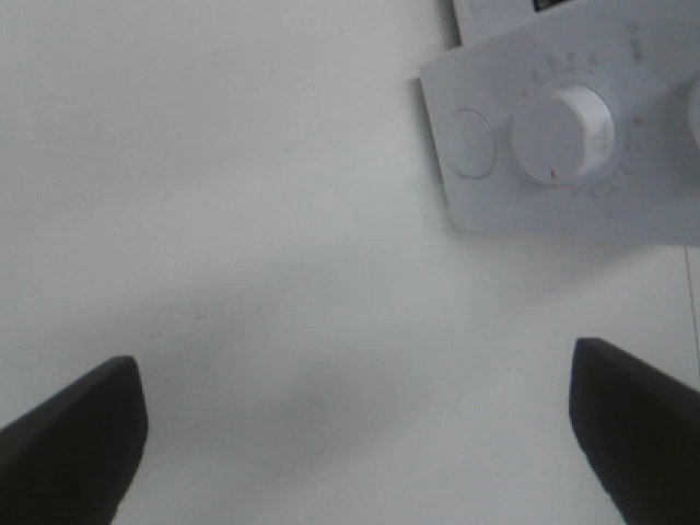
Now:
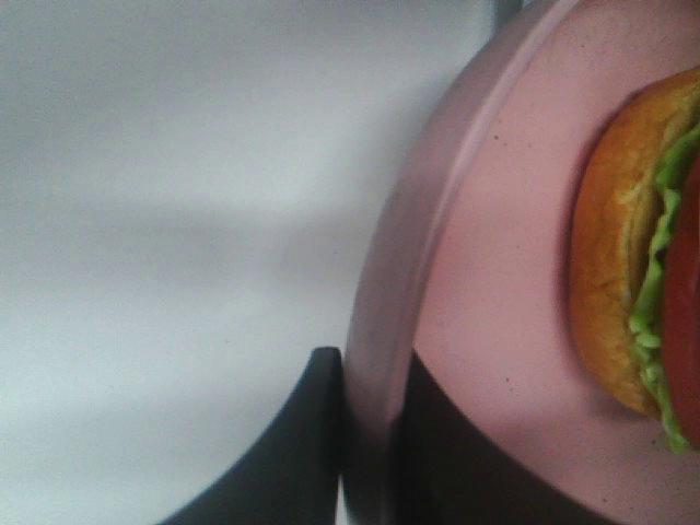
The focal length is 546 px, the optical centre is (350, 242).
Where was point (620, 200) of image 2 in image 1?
out of view
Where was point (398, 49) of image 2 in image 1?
out of view
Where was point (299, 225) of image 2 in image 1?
out of view
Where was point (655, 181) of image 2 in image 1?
out of view
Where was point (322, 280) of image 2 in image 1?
out of view
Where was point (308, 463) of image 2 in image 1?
on the gripper
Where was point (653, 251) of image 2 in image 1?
out of view
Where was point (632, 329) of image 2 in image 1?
out of view
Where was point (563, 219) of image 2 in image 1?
out of view
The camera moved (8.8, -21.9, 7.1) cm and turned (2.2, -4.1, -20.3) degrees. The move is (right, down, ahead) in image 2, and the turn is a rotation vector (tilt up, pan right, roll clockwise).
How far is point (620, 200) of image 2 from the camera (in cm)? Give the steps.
Match in image 1: out of view, so can't triangulate
Estimated depth: about 13.2 cm
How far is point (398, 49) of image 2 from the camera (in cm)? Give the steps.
Match in image 1: out of view, so can't triangulate
Estimated depth: about 19.8 cm
